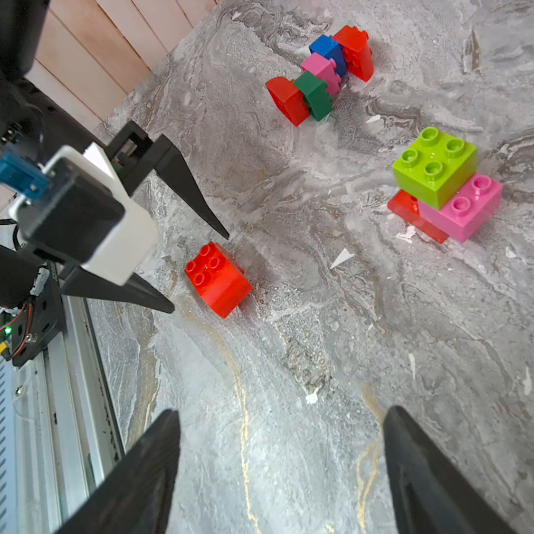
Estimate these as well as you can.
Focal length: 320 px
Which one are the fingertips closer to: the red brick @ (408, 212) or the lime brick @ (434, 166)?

lime brick

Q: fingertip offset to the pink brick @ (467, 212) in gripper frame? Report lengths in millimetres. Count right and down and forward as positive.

(99, -25, 102)

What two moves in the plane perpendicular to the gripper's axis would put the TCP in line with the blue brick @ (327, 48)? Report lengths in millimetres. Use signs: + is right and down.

(40, -110)

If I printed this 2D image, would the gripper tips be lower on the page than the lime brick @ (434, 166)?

yes

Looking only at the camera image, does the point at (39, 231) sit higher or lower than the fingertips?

higher

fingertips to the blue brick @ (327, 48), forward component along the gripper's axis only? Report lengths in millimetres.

305

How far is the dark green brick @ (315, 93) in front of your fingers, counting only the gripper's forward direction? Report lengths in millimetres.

268

